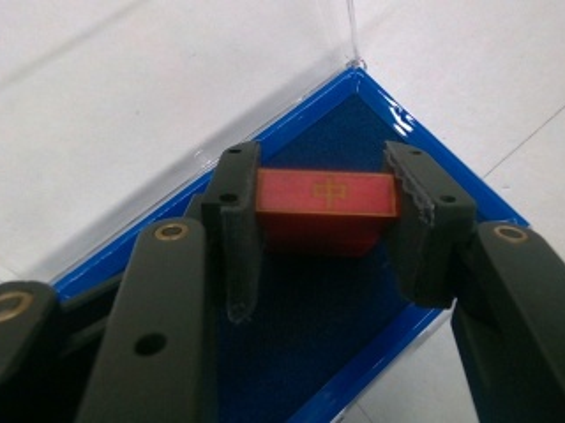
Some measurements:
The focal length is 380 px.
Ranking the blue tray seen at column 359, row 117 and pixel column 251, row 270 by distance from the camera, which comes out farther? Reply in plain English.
It would be the blue tray seen at column 359, row 117.
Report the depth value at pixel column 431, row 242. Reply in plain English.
Maybe 8.0 centimetres.
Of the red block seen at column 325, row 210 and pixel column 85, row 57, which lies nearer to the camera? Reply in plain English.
Pretty sure it's the red block seen at column 325, row 210.
